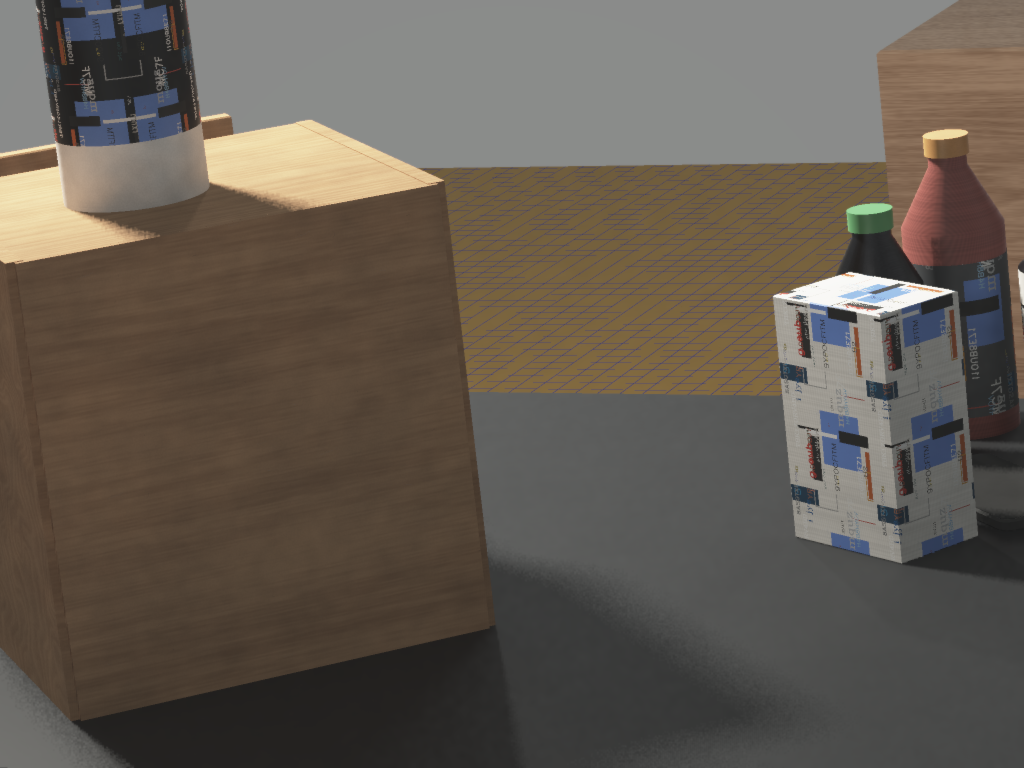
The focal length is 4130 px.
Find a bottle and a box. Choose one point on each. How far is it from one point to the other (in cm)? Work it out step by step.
Bottle: at (970, 265), depth: about 273.4 cm
Box: at (876, 416), depth: about 250.7 cm
Gap across the image: about 12.8 cm
Depth gap = 273.4 - 250.7 = 22.7 cm
Total distance = sqrt(gap across the image^2 + depth gap^2) = sqrt(12.8^2 + 22.7^2) = 26.1 cm
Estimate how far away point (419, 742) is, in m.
2.308
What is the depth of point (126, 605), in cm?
240.2
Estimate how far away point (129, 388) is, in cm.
237.5
